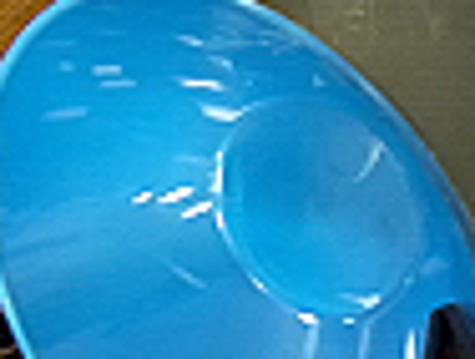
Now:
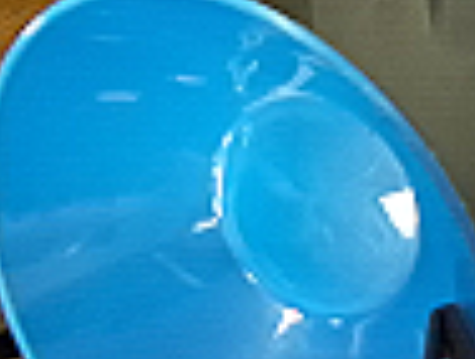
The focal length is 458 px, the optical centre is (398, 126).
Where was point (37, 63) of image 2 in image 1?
moved
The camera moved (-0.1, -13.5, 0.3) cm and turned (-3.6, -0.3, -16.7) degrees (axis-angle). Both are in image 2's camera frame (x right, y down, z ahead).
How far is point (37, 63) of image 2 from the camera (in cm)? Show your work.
Same point in image 1: it moved, so can't triangulate
Depth ≈ 13.2 cm
